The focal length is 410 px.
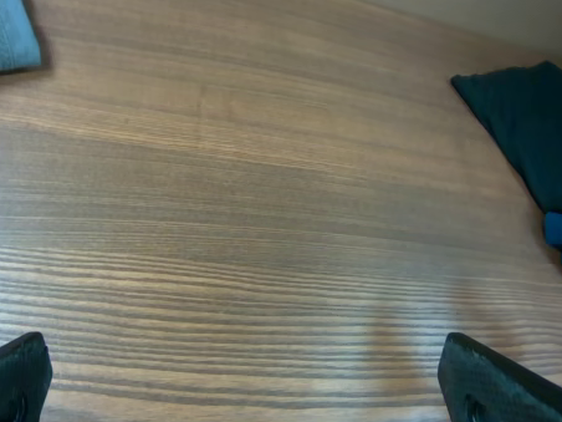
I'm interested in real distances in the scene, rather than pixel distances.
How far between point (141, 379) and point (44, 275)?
0.109 metres

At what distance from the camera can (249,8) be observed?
569 millimetres

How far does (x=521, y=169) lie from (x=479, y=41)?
312 millimetres

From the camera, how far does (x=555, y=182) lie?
1.983ft

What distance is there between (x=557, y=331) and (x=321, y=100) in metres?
0.381

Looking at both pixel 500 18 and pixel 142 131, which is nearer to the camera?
pixel 142 131

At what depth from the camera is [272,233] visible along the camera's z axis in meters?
0.397

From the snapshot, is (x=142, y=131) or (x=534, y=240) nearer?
(x=142, y=131)

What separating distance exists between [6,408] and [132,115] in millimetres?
369

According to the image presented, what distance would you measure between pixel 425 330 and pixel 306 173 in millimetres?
200

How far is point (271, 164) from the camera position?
0.439 metres

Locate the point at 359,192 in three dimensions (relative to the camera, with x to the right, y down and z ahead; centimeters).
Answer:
(8.9, -2.1, 46.8)

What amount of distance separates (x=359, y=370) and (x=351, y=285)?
0.078 metres

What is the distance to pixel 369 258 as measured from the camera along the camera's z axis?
0.425 metres

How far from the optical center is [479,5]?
745 millimetres

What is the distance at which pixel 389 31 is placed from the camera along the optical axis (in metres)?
0.677

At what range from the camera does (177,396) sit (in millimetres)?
293

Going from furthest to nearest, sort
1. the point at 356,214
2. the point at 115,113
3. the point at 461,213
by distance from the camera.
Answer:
the point at 461,213, the point at 356,214, the point at 115,113

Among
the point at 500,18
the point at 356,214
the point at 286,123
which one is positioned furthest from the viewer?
the point at 500,18

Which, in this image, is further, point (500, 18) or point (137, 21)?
point (500, 18)

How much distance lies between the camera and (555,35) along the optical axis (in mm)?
831

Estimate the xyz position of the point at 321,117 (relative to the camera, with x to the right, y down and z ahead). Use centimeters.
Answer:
(4.9, -11.6, 50.8)

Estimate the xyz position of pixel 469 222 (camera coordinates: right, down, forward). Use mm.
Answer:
(229, 14, 511)
